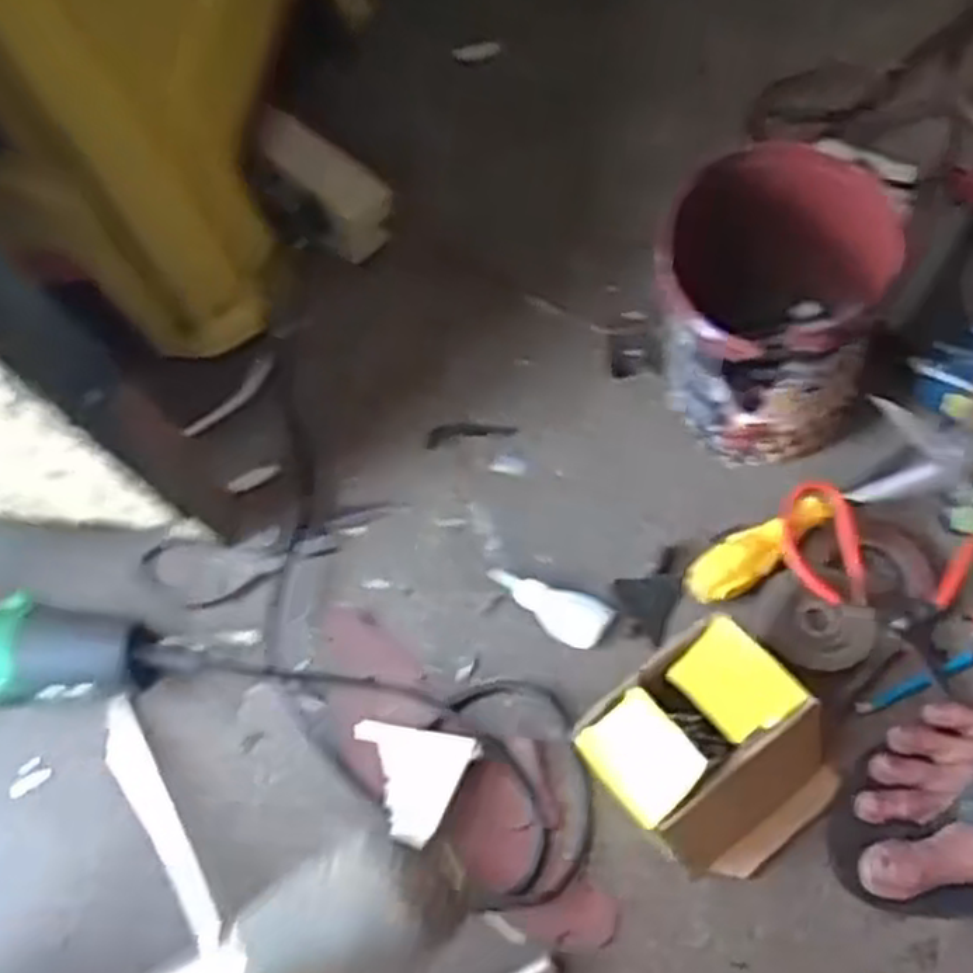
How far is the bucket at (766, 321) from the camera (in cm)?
68.8
